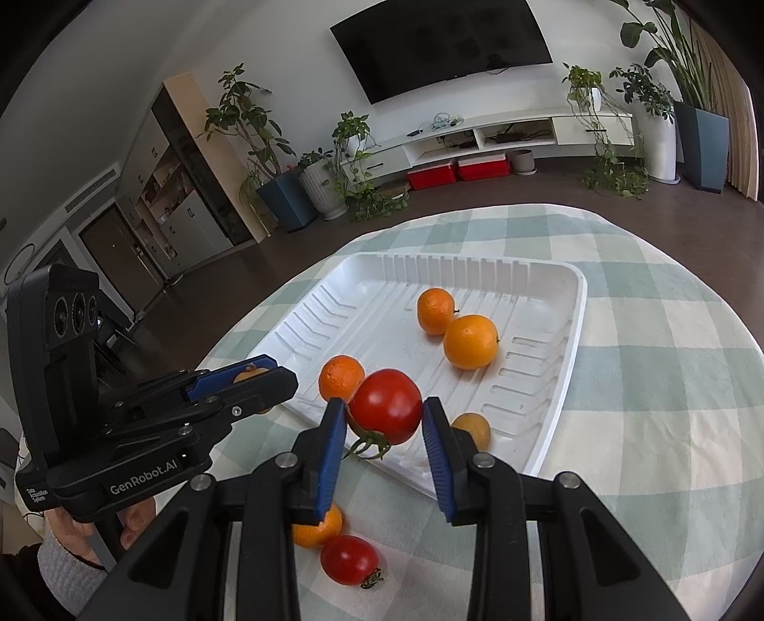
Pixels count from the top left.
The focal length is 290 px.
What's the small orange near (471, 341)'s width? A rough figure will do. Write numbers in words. four centimetres
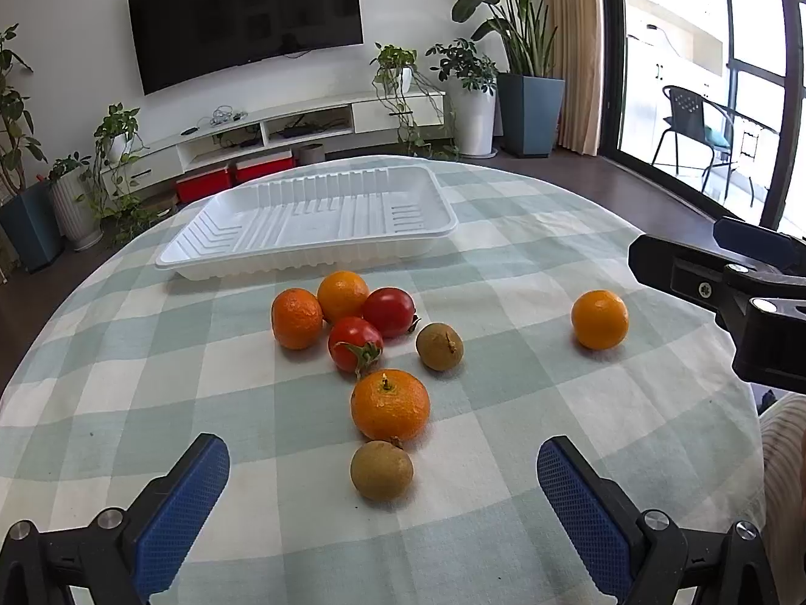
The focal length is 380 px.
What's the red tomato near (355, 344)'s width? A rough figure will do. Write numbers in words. three centimetres
